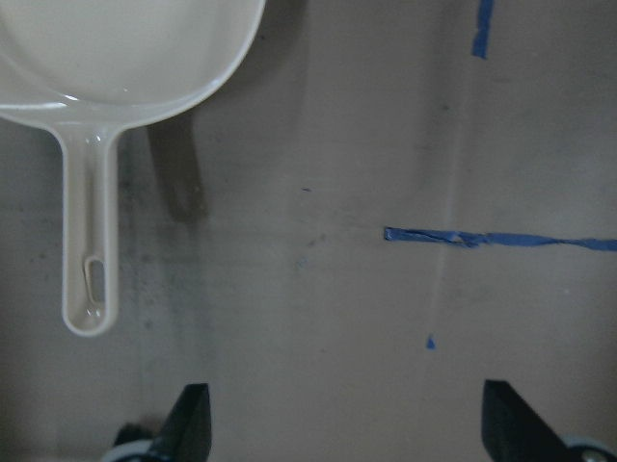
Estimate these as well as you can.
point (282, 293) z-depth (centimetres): 38.6
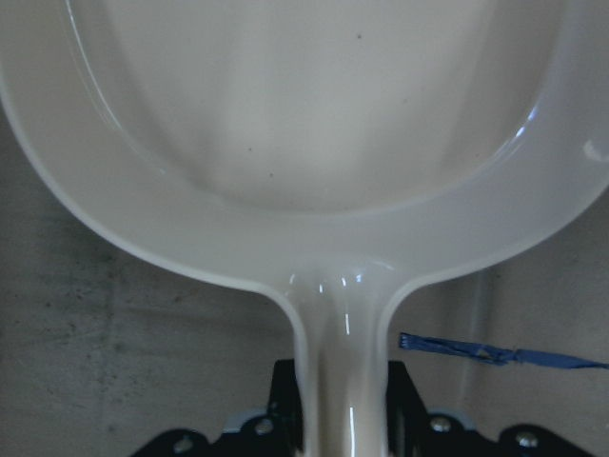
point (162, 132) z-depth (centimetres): 18.7
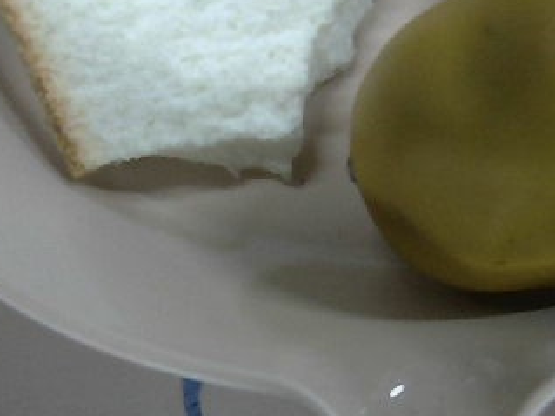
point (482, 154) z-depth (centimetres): 15.1
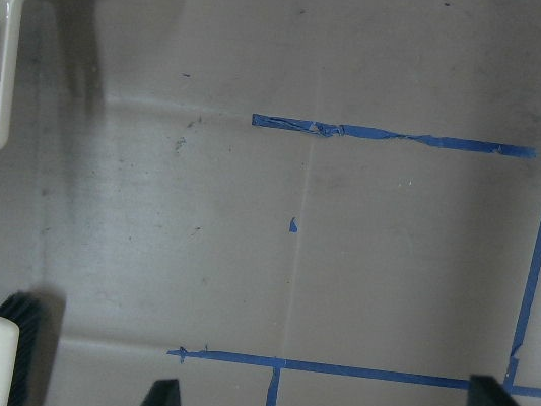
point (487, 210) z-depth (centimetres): 44.5
